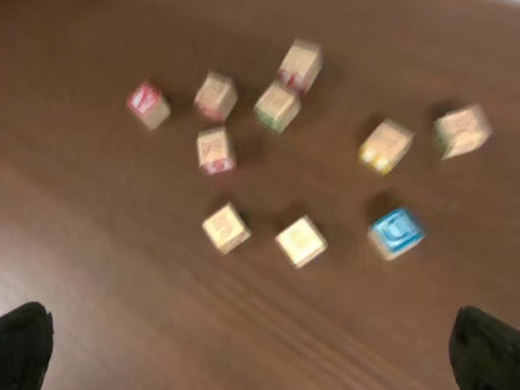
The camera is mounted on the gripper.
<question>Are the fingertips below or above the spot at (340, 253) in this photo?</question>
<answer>In the photo, the fingertips are below the spot at (340, 253).</answer>
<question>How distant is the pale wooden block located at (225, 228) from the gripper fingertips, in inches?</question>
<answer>About 11.4in.</answer>
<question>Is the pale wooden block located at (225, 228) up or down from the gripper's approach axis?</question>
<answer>It's down.</answer>
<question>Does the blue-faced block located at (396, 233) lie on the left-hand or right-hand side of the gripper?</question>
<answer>Right, that's it.</answer>
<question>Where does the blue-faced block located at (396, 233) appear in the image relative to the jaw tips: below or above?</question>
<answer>In the image, the blue-faced block located at (396, 233) is above the jaw tips.</answer>
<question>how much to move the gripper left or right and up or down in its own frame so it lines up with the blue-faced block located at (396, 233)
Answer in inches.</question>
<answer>Move 4.8in to the right and 4.6in down.</answer>
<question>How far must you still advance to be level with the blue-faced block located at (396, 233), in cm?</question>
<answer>22.3cm along the approach axis.</answer>
